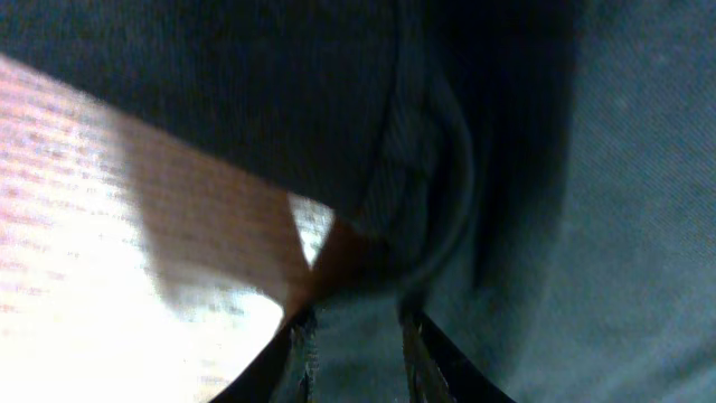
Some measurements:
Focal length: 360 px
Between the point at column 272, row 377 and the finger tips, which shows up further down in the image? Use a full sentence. The point at column 272, row 377 is further down in the image.
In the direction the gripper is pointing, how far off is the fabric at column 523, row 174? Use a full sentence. The forward offset of the fabric at column 523, row 174 from the gripper's fingertips along the approach axis is 0.018 m.
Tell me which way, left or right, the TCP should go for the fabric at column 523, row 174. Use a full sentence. In the photo, the fabric at column 523, row 174 is found to the right of the gripper.
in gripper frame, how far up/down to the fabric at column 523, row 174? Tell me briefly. The gripper should go 0.037 m up.
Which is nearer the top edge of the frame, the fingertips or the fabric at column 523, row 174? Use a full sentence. The fabric at column 523, row 174 is nearer the top of the frame than the fingertips.
